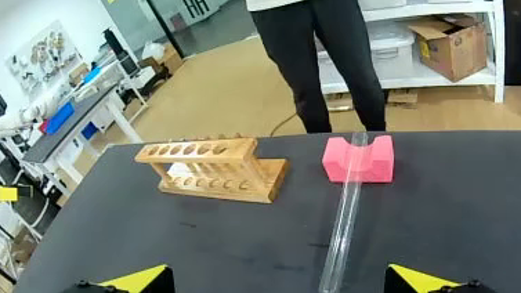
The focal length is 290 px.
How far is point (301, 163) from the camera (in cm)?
41.4
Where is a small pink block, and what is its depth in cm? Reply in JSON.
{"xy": [372, 162], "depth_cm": 32.3}
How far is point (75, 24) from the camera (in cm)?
352.4
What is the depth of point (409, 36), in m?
1.309
